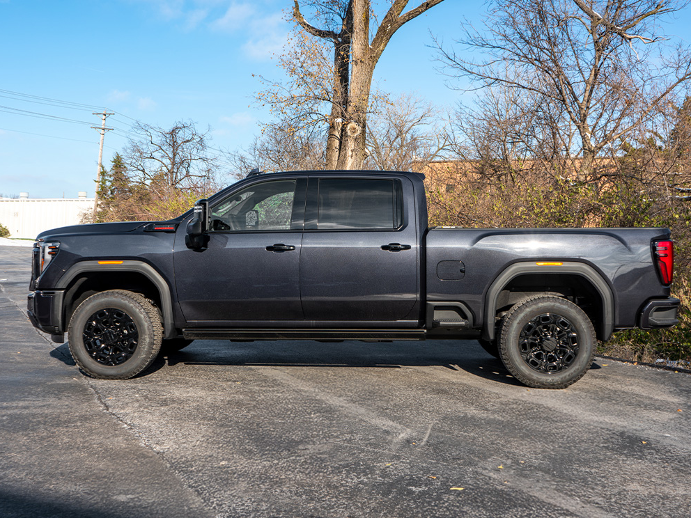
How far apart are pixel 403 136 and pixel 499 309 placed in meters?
27.0

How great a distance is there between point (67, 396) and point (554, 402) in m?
4.38

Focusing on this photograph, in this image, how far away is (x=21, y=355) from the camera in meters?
6.91

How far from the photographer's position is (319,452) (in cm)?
384

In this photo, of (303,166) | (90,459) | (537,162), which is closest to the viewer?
(90,459)

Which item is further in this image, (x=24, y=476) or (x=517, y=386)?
(x=517, y=386)

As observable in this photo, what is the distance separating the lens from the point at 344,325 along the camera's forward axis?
18.5 feet

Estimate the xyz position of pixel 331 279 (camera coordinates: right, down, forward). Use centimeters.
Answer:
(-14, 20, 556)

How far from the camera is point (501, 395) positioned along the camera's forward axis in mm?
5308

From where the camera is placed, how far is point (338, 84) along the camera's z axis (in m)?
15.8

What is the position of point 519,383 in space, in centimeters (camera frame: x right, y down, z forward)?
(176, 126, 577)

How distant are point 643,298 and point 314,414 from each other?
3.28 meters

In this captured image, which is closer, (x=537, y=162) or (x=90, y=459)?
(x=90, y=459)

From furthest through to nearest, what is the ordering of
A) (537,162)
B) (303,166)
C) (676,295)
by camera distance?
(303,166)
(537,162)
(676,295)

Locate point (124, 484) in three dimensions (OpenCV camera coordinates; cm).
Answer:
(-129, 132, 332)

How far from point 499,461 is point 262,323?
9.06ft

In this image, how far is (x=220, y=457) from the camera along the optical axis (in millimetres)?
3744

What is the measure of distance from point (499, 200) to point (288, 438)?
7019 millimetres

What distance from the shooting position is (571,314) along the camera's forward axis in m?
5.42

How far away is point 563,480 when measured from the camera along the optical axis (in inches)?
136

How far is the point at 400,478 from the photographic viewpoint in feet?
11.3

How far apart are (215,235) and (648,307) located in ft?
13.8

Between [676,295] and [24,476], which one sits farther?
[676,295]
